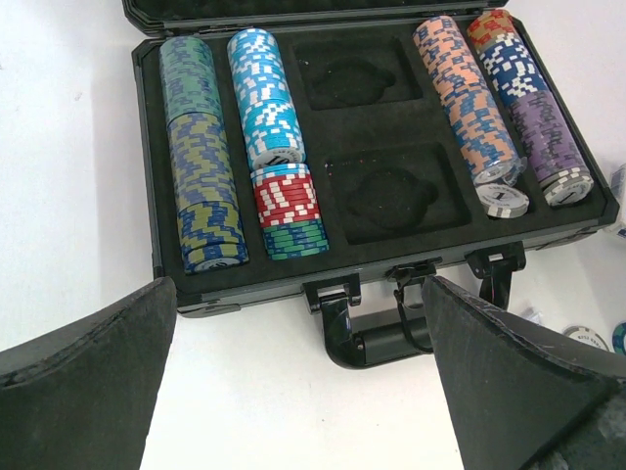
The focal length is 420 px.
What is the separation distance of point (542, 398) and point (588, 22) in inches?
21.27

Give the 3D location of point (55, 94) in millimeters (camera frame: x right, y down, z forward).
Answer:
(-216, -118, 345)

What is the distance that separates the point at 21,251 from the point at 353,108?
26.2 cm

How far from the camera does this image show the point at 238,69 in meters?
0.30

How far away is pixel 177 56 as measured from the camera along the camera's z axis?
29.3cm

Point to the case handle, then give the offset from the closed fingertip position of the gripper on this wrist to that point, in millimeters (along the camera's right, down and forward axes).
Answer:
(376, 337), offset (47, 50, 133)

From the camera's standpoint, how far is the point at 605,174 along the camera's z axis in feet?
1.28

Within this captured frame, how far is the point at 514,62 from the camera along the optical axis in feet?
1.10

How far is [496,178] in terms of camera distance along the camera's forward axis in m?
0.31

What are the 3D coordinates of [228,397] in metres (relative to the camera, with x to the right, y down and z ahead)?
(-0.056, 0.108, 0.277)

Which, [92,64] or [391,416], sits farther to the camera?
[92,64]

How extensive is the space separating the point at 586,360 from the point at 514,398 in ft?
0.06

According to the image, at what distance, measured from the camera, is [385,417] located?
28.5cm

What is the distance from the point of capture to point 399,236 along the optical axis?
28.8 cm

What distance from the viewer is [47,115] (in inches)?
13.26

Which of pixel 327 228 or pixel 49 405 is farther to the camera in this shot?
pixel 327 228

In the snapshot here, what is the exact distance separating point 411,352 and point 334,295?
0.07m

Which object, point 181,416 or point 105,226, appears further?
point 105,226
